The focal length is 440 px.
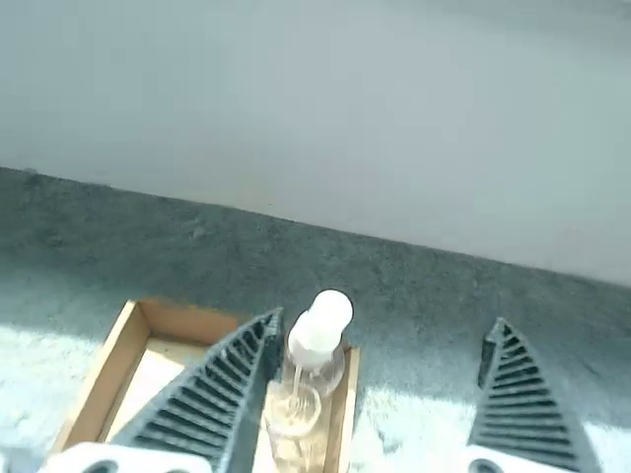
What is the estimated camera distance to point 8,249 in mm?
344

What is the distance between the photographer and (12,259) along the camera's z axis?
0.339 meters

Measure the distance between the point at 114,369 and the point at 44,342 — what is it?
69mm

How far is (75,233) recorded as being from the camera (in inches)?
14.30

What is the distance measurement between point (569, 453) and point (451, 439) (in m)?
0.258

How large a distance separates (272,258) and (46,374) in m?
0.177

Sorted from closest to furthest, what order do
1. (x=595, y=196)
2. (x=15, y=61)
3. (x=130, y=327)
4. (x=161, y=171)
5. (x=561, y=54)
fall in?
(x=561, y=54), (x=130, y=327), (x=15, y=61), (x=595, y=196), (x=161, y=171)

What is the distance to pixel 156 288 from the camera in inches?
13.54

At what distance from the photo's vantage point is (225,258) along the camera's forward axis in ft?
1.215

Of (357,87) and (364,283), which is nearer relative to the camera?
(357,87)

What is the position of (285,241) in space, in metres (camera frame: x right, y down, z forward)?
(-0.037, 0.004, 0.391)

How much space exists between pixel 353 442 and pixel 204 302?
149mm

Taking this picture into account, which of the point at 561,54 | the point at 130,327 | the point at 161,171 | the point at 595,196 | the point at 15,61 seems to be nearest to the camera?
the point at 561,54

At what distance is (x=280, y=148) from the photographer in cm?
34.5

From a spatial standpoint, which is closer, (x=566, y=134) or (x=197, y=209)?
(x=566, y=134)

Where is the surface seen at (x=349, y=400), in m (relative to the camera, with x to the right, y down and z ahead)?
(0.014, 0.099, 0.271)

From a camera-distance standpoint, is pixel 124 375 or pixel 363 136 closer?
pixel 124 375

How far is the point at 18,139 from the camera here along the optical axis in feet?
1.206

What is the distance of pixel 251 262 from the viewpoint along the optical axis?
0.372 metres

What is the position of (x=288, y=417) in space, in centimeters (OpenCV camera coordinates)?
(-2.5, 11.9, 29.4)

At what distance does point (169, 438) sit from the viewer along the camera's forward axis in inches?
3.21

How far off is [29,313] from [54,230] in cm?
7.6

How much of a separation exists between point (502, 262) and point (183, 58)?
320 mm
